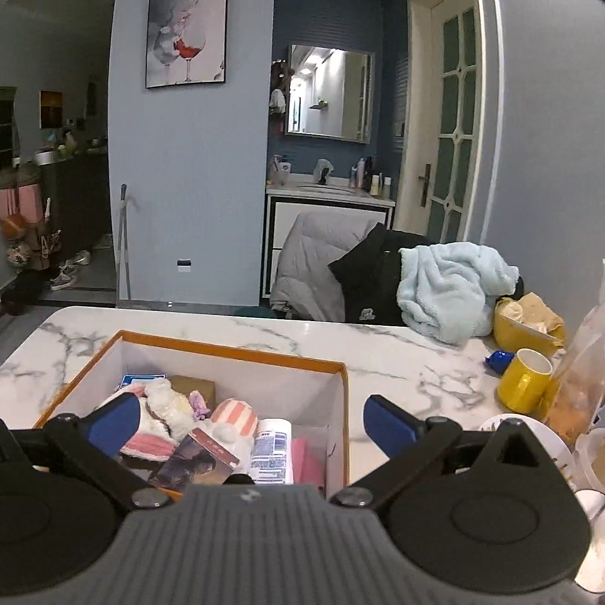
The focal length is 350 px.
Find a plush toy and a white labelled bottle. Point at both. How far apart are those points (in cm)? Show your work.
Plush toy: pixel (166, 410), depth ≈ 34.7 cm
White labelled bottle: pixel (271, 449), depth ≈ 36.3 cm
Gap in the image plane ≈ 12.0 cm
Depth gap = 36.3 - 34.7 = 1.6 cm
Distance = √(gap in the image plane² + depth gap²) = √(12.0² + 1.6²) = 12.1 cm
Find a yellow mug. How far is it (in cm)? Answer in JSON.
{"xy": [522, 382], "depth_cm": 42.9}
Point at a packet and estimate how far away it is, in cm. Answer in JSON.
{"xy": [194, 459], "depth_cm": 30.5}
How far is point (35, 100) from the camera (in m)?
2.218
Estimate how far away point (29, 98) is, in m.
2.132
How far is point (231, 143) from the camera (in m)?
1.717
